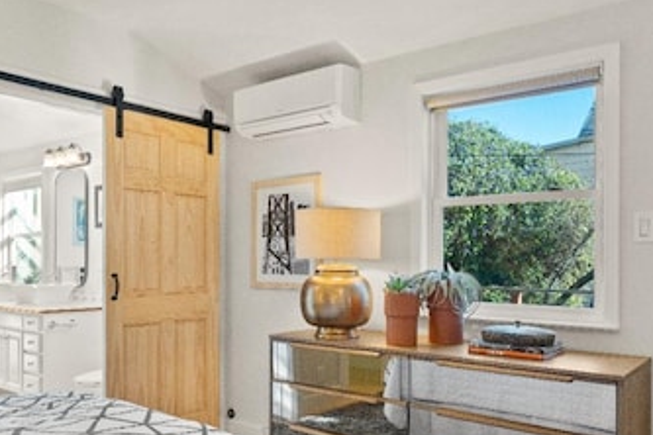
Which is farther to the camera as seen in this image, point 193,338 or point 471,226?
point 193,338

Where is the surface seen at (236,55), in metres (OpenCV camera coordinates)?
(-0.51, -0.91, 3.64)

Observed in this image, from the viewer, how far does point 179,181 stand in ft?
12.5

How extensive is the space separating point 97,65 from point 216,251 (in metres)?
1.28

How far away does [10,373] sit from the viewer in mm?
4615

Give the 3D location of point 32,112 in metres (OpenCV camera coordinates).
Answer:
(-2.34, -0.82, 5.06)

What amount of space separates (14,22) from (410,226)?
2169mm

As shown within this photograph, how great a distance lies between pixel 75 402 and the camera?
1.84 metres

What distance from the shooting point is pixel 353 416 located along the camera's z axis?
111 inches

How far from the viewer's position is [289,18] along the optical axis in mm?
3246

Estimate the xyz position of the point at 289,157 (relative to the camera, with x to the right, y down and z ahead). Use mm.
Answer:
(-224, -347, 3779)

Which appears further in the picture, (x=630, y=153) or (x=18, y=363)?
(x=18, y=363)

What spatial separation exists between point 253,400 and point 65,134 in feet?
9.41

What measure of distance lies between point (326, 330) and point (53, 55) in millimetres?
1944

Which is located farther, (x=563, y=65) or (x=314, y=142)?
(x=314, y=142)

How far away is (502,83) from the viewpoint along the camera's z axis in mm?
2973

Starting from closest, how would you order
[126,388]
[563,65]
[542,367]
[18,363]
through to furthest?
1. [542,367]
2. [563,65]
3. [126,388]
4. [18,363]

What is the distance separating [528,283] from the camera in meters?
2.91

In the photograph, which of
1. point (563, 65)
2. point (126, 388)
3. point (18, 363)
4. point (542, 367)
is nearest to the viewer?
point (542, 367)

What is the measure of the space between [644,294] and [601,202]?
1.41ft

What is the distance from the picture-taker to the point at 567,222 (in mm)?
2840

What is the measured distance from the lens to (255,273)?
12.7 feet

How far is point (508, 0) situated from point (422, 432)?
1.89 metres
